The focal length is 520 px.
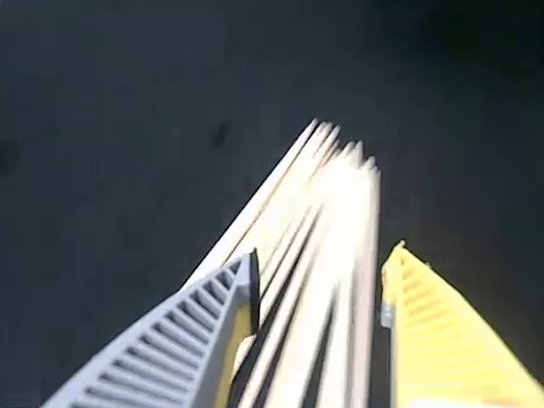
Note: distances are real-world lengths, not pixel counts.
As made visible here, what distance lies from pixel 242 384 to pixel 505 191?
215 millimetres

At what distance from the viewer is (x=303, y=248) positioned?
0.342 meters

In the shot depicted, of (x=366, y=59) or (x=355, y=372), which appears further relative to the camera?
(x=366, y=59)

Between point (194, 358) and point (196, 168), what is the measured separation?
28.2cm

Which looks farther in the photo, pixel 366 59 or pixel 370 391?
pixel 366 59

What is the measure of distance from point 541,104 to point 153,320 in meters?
0.377

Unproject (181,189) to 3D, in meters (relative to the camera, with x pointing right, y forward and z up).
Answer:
(-0.062, 0.361, 0.010)

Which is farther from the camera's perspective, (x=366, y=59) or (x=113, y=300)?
(x=366, y=59)

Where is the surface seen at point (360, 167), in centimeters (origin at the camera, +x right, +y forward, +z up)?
(6.3, 36.8, 2.6)

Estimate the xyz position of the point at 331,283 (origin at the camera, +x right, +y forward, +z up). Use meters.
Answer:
(0.038, 0.330, -0.050)

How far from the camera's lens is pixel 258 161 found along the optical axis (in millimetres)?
371

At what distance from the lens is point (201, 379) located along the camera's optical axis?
90mm

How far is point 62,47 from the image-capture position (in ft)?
1.381

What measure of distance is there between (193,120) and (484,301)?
23.5cm

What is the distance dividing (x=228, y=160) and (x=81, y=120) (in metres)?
0.116

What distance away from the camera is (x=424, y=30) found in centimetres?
42.9

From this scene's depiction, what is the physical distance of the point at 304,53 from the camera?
1.365 ft

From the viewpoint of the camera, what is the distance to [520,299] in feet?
1.067

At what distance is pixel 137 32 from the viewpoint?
1.405 feet

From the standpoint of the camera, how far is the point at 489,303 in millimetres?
325
